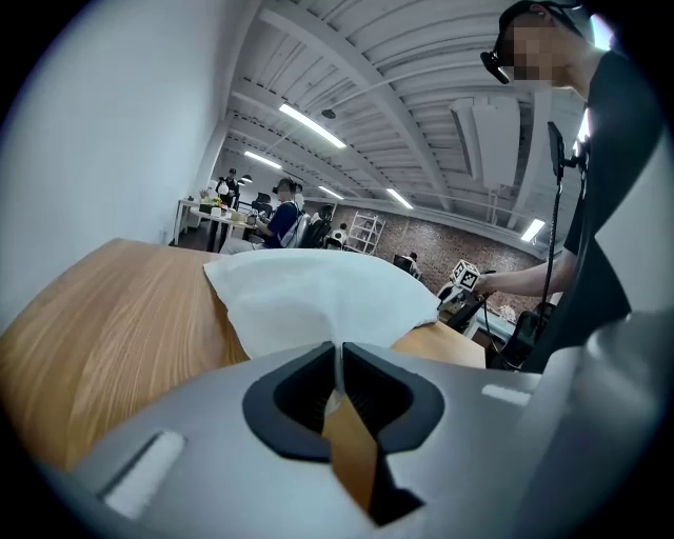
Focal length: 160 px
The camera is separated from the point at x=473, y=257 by 3.6 metres.
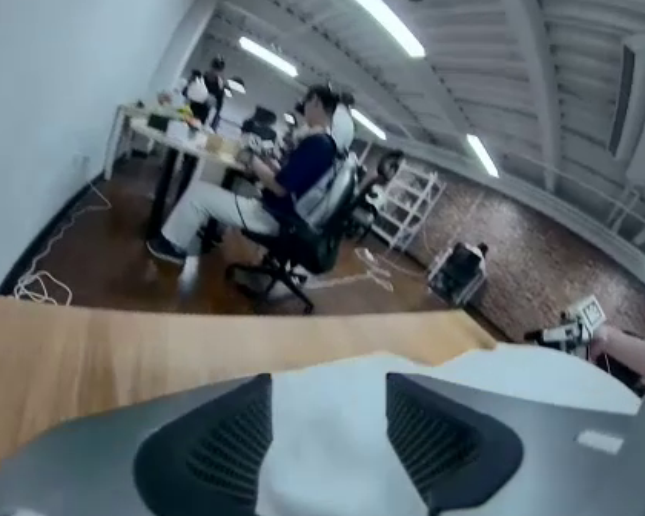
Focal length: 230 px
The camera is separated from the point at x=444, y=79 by 2.7 metres.
